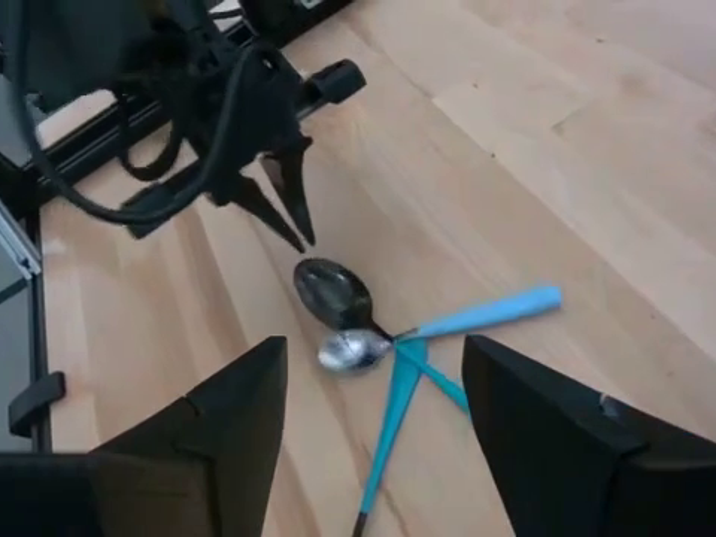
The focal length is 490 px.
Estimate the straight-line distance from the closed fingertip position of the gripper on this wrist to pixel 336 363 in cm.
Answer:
21.8

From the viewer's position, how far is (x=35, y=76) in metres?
0.208

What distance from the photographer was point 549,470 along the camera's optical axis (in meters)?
0.076

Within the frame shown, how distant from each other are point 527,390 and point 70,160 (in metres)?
0.611

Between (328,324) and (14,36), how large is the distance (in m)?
0.233

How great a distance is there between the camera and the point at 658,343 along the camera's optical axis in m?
0.278

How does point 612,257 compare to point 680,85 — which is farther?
point 680,85

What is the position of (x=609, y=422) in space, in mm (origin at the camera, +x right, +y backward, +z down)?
(34, -68, 21)

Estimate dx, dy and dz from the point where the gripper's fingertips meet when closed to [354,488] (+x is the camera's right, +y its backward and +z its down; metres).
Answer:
(-0.006, -0.178, 0.112)

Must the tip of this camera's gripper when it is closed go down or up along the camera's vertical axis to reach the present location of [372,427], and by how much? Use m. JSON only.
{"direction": "down", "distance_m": 0.080}

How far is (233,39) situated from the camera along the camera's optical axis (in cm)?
54.8

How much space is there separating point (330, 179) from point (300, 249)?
93mm

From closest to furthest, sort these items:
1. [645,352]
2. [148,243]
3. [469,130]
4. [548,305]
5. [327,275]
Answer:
[645,352] → [548,305] → [327,275] → [469,130] → [148,243]

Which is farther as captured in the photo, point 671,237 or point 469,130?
point 469,130

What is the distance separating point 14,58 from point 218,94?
0.101 m

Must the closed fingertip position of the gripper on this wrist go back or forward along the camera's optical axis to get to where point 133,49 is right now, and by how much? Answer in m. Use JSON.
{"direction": "forward", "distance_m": 0.114}

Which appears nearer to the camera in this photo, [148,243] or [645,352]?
[645,352]

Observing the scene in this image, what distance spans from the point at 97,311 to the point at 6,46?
0.283 metres

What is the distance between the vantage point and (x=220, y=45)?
0.918 feet

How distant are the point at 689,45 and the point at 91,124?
59.3cm

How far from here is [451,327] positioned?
317mm

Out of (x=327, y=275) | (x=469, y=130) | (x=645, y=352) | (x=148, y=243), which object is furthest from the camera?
(x=148, y=243)

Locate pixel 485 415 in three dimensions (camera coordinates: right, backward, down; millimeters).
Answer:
(25, -98, 29)

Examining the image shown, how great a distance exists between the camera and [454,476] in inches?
10.82

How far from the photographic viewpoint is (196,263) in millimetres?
422

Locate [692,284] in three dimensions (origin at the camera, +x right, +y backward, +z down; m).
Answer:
(0.192, -0.289, 0.009)

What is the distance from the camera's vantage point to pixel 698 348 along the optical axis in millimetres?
271
